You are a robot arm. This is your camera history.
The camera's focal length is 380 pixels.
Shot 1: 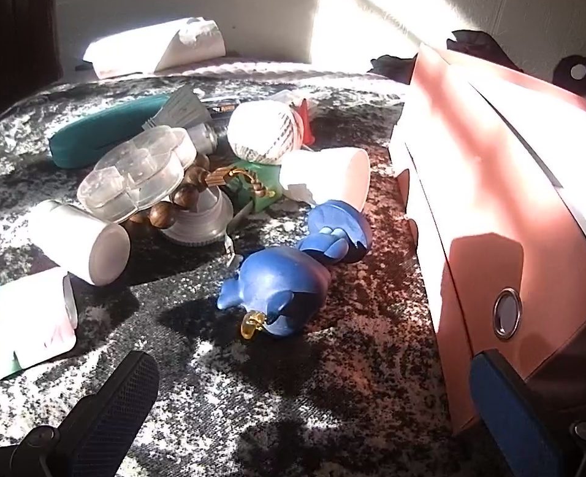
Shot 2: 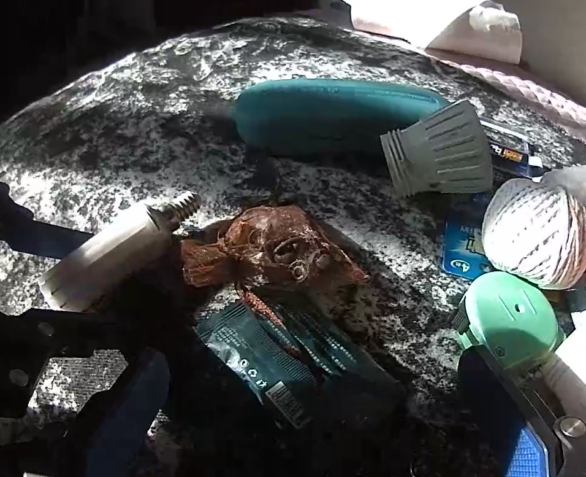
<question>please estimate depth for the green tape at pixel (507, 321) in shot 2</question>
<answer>15.4cm</answer>
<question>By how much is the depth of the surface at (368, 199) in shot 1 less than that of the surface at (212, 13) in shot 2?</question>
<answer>100.1cm</answer>
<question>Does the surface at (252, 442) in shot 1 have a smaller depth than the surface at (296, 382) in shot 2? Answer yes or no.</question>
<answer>No</answer>
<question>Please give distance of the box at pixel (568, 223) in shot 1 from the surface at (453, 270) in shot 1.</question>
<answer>9.9cm</answer>
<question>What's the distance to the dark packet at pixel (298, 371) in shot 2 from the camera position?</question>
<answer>14.6cm</answer>
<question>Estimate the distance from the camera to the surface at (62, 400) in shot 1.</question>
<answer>17.0cm</answer>
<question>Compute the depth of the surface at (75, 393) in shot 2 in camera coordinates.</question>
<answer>14.1cm</answer>
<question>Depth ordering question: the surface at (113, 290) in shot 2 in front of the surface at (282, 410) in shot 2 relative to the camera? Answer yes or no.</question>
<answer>No</answer>
